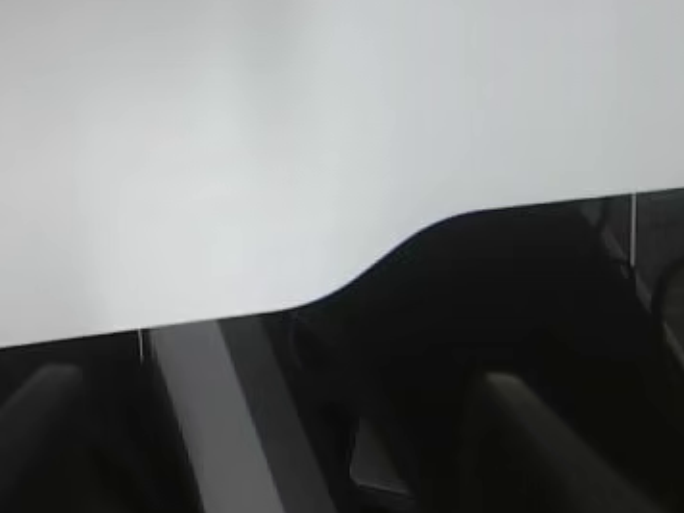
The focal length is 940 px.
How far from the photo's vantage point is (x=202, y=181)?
0.928 feet

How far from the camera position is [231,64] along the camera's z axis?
274mm

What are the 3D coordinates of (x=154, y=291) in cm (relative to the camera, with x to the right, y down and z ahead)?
(-5.8, 1.1, 29.0)

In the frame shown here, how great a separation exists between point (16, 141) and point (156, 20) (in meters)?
0.05

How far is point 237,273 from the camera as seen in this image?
0.29 m

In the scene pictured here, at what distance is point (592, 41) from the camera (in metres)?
0.30

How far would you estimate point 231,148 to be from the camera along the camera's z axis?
0.28 meters

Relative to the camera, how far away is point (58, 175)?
27.2cm

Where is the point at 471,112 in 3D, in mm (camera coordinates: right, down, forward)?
(40, -45, 296)

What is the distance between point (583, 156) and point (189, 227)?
0.13 meters

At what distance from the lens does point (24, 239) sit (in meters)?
0.28

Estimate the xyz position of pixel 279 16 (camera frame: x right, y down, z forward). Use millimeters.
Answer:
(-18, -71, 272)

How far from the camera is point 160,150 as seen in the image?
27.7 cm

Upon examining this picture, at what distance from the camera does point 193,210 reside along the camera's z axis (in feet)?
0.93
